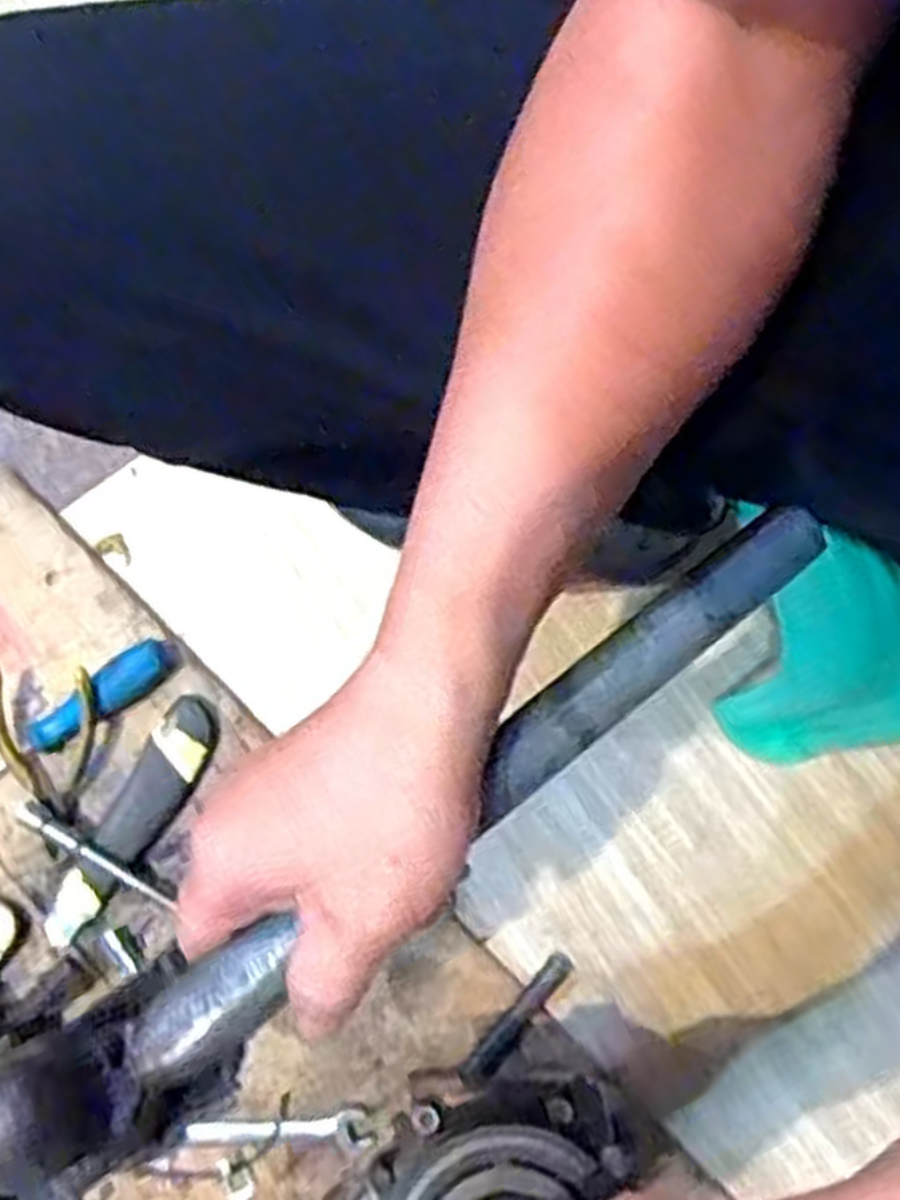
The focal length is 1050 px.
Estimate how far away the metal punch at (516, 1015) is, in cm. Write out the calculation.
Opposite edges: (570, 959), (463, 1085)
Physical size across the view ≈ 9.9 cm
Size in pixels = √((570 − 463)² + (1085 − 959)²) = 165 px
Depth = focal length × physical size / size in pixels = 1050 × 9.9 / 165 = 63.0 cm
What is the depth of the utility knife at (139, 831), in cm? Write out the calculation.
Opposite edges: (209, 702), (57, 949)
Physical size across the view ≈ 17.8 cm
Size in pixels = √((209 − 57)² + (949 − 702)²) = 290 px
Depth = focal length × physical size / size in pixels = 1050 × 17.8 / 290 = 64.4 cm
